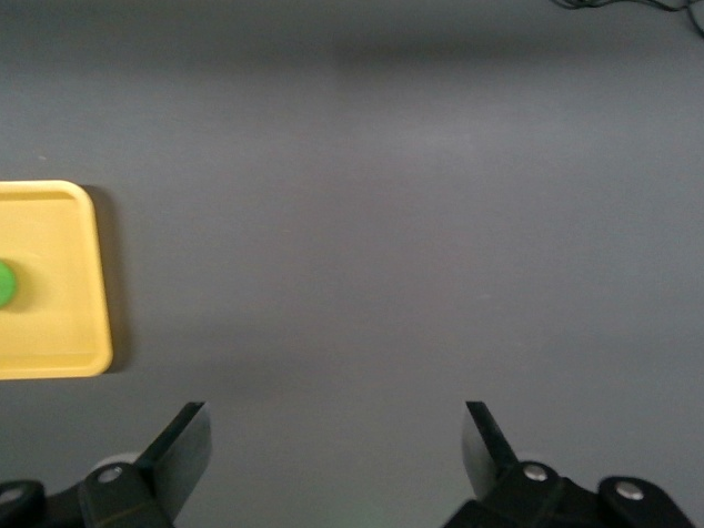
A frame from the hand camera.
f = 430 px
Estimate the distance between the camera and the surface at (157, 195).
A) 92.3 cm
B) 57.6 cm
B)
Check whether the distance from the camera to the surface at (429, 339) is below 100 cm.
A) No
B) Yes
B)
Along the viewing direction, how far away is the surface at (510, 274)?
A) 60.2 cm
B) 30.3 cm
A)
